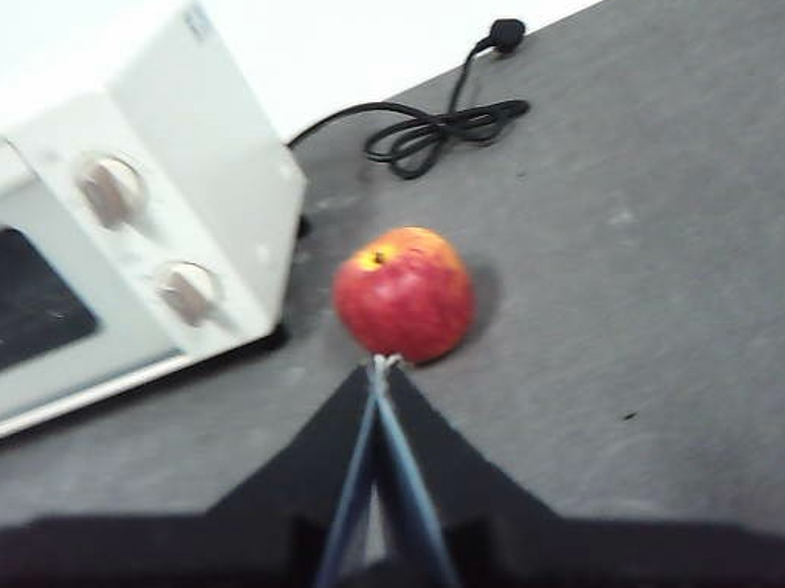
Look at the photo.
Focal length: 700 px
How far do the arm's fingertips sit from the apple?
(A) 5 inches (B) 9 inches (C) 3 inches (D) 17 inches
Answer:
(B) 9 inches
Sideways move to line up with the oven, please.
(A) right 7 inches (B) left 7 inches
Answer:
(B) left 7 inches
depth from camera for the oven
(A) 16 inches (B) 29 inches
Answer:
(A) 16 inches
